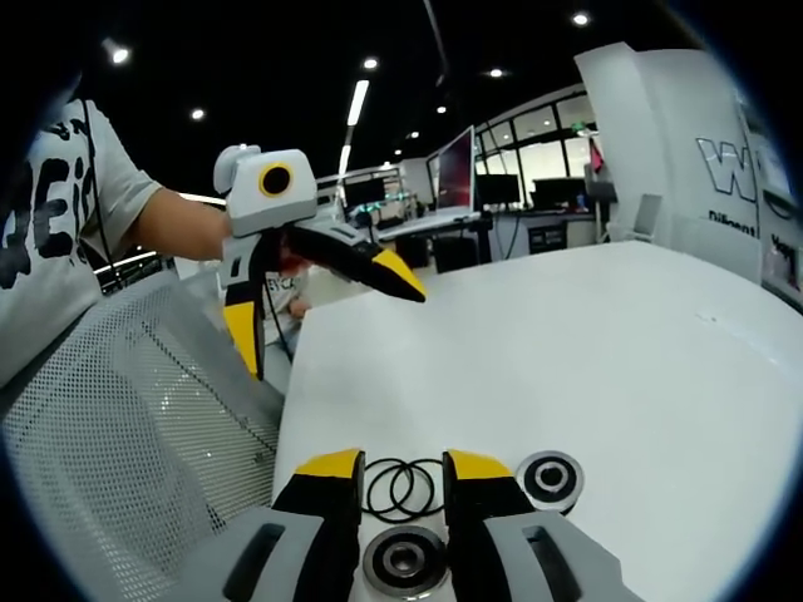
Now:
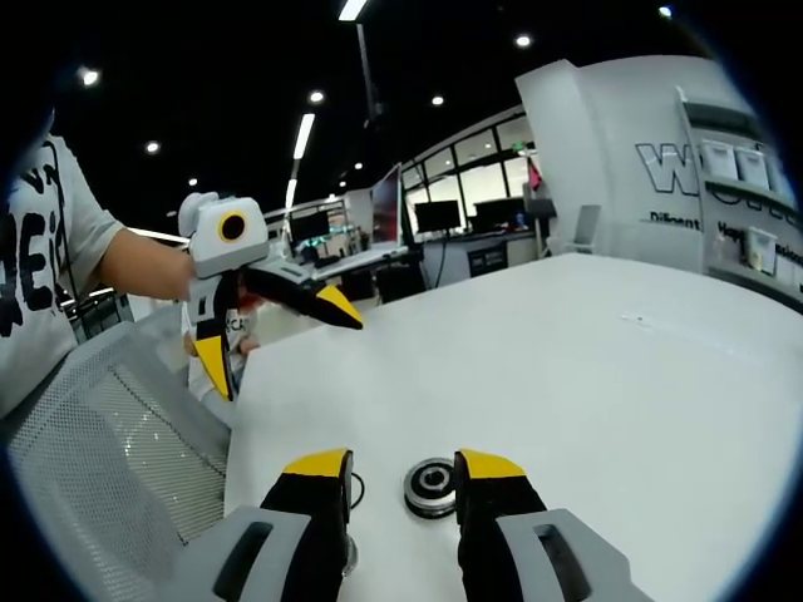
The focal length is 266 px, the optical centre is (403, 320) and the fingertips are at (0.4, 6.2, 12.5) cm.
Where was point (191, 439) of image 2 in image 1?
[234, 406]
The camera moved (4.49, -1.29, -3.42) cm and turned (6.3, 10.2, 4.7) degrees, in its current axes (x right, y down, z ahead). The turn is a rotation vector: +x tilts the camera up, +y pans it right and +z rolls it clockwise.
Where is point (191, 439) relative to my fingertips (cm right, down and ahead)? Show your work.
In image 1: (234, 406)
Lens distortion: too large to triangulate
Estimated depth: about 19.3 cm
Right of the camera: about -22.5 cm
Down from the camera: about 12.6 cm
From the fingertips = (right, down, depth) - fingertips = (-22.5, 12.6, 19.3) - (0.4, 6.2, 12.5) = (-22.9, 6.4, 6.8) cm
Is that point where the fingertips would close? no
